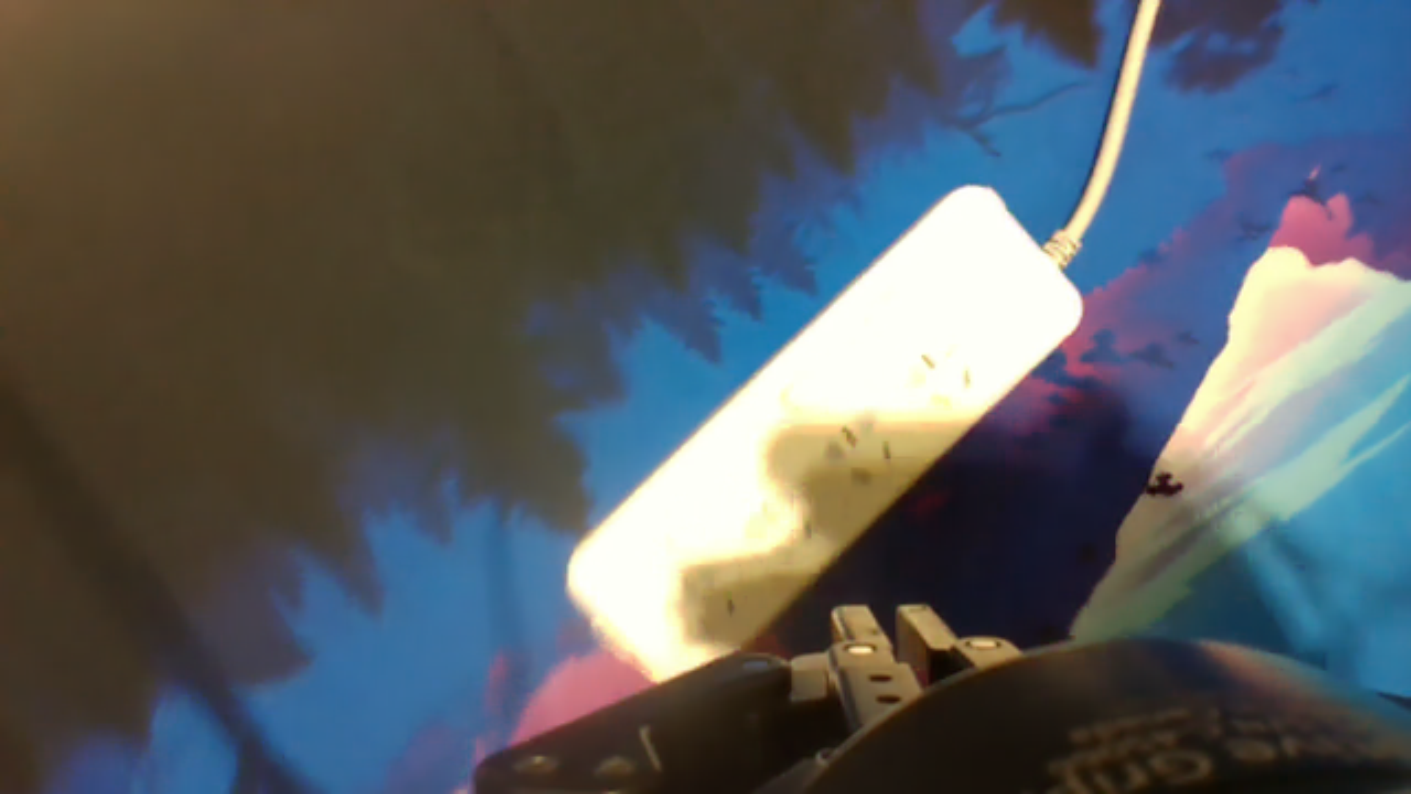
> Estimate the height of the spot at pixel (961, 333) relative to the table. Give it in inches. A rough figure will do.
~1 inch
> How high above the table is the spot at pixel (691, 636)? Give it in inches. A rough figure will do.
~1 inch
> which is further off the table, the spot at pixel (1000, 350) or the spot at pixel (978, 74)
The spot at pixel (1000, 350)
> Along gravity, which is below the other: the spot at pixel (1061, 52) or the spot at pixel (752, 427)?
The spot at pixel (1061, 52)
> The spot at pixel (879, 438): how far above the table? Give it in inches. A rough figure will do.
~1 inch
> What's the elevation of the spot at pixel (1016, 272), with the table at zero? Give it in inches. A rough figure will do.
~1 inch
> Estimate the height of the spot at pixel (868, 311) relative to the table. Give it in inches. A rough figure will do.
~1 inch
